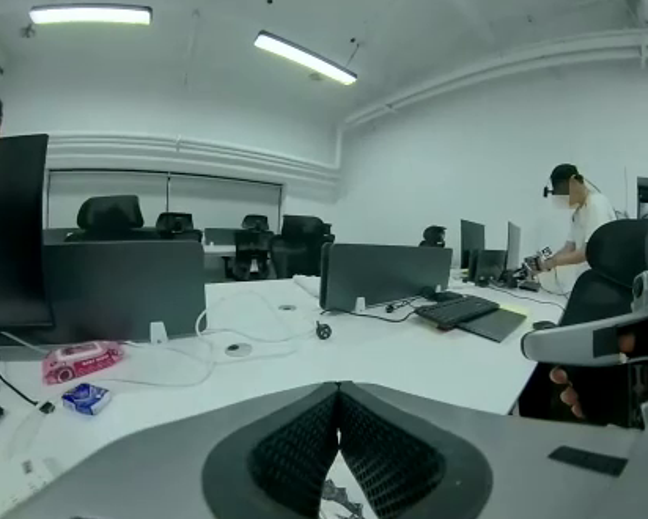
Order the spot at <433, 73> and the spot at <398, 280> by distance to the camera: which is closest? -> The spot at <398, 280>.
Camera-to-spot at <302, 195> range, in meters? -> 3.96 m.
Which sits further from the lens, the spot at <233, 206> or the spot at <228, 169>? -> The spot at <233, 206>.
Please tell me the depth of the spot at <427, 408> as seen from the camera. Measure in meters. -> 0.07 m.
The spot at <398, 280> to the spot at <427, 408>, how far, in meters? -> 0.93 m.
Checking: how far is the spot at <533, 150> from my camera right now, in meters? -> 1.70 m.
